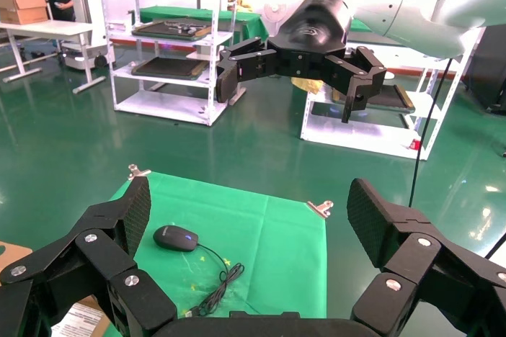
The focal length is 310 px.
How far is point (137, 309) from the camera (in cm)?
7.6
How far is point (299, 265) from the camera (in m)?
0.692
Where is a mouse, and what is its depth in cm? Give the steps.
Location: (173, 237)
Opposite edges: (154, 233), (196, 242)
Apparent span = √((196 - 154)² + (242 - 233)²) = 43 px
Real span ≈ 9.7 cm
Distance from the camera = focal length × real span / apparent span = 310 × 9.7 / 43 = 69.9 cm
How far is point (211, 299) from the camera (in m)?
0.597
